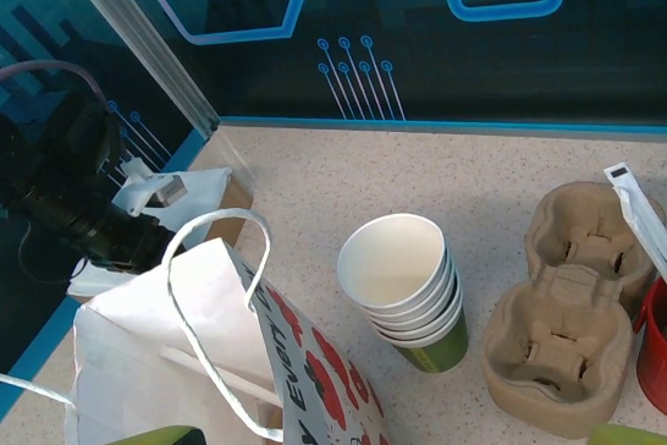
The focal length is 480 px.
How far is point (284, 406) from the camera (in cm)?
22.5
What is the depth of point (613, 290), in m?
0.37
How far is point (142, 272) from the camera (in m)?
0.54
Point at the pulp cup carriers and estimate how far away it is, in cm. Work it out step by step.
Pixel: (567, 328)
Edge pixels: (512, 287), (632, 325)
Size in pixels = √((632 − 512)² + (325 − 287)²) = 126 px
Real size ≈ 9.5 cm
Distance = focal length × real size ÷ size in pixels = 480 × 9.5 ÷ 126 = 36.2 cm
